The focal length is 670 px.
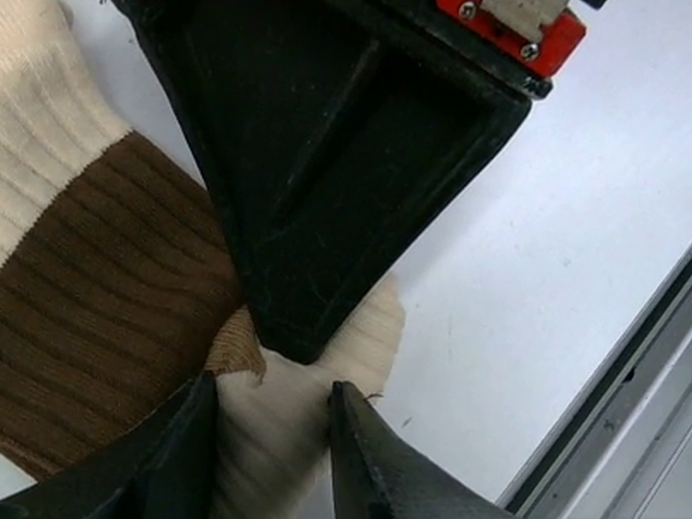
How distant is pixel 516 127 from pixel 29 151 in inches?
4.60

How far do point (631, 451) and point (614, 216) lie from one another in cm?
7.7

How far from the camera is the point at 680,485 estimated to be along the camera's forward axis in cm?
20.3

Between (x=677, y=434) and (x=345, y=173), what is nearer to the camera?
(x=345, y=173)

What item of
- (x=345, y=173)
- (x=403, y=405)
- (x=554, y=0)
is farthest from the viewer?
(x=403, y=405)

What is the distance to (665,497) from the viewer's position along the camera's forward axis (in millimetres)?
199

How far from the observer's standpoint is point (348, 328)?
160 mm

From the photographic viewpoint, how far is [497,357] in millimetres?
194

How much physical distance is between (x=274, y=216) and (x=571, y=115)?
14.3 centimetres

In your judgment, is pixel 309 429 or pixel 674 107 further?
pixel 674 107

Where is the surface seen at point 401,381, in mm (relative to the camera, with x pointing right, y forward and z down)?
(15, 180, 33)

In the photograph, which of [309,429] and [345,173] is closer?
[345,173]

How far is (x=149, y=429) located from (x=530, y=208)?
0.148 m

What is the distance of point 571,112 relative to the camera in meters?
0.236

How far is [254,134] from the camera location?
12.3 cm

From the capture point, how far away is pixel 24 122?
16.1cm

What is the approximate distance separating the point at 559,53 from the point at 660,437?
154mm

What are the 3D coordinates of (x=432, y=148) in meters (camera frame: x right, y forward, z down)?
(0.014, 0.116, -0.019)

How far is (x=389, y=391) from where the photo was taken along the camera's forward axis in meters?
0.177

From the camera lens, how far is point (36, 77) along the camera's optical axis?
16.5 cm

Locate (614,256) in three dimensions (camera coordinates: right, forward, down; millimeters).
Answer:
(87, 224, -1)

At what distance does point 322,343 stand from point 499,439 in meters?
0.071

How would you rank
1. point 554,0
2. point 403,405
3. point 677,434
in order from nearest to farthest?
point 554,0 < point 403,405 < point 677,434
